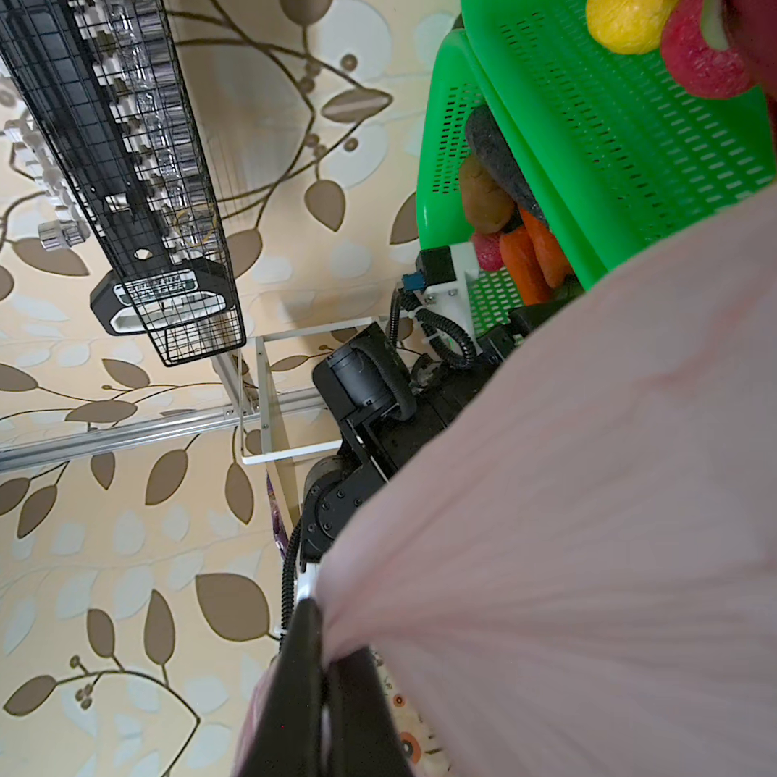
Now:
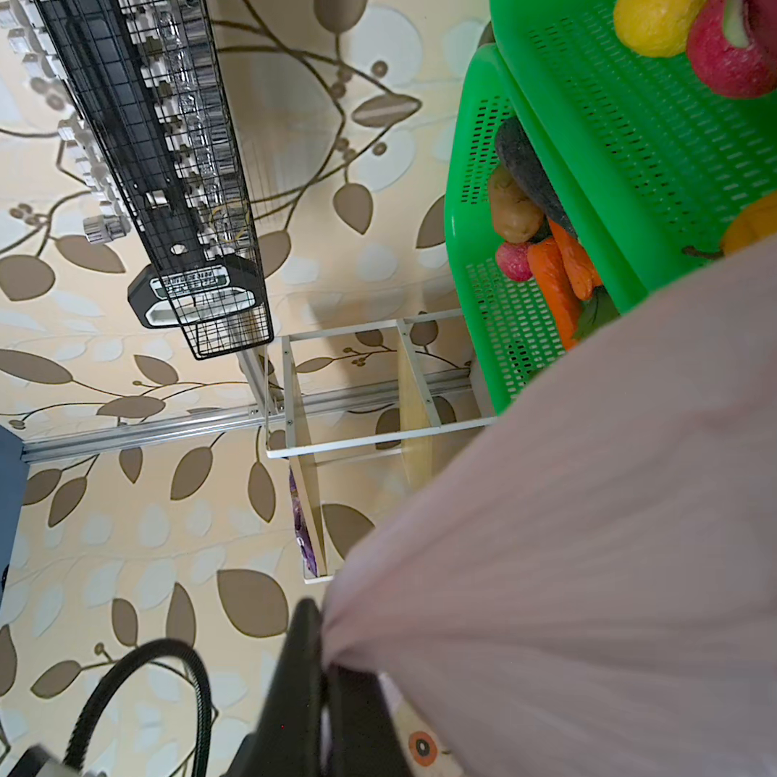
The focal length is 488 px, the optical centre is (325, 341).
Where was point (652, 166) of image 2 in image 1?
[627, 167]
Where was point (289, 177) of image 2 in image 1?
[258, 174]
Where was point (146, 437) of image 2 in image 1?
[118, 441]
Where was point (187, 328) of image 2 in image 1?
[155, 334]
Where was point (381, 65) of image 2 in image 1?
[350, 59]
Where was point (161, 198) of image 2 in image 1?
[122, 201]
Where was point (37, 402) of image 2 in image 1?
[1, 410]
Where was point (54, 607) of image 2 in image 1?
[26, 621]
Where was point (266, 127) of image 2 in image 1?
[233, 123]
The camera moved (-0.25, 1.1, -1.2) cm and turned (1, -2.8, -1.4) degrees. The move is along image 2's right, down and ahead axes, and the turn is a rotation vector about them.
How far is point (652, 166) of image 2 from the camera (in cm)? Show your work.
In image 1: (627, 167)
Lens distortion: small, but non-square pixels can throw off triangulation
Estimated depth: about 27.6 cm
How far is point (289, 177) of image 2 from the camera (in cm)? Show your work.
In image 1: (258, 174)
Lens distortion: small, but non-square pixels can throw off triangulation
Estimated depth: about 58.0 cm
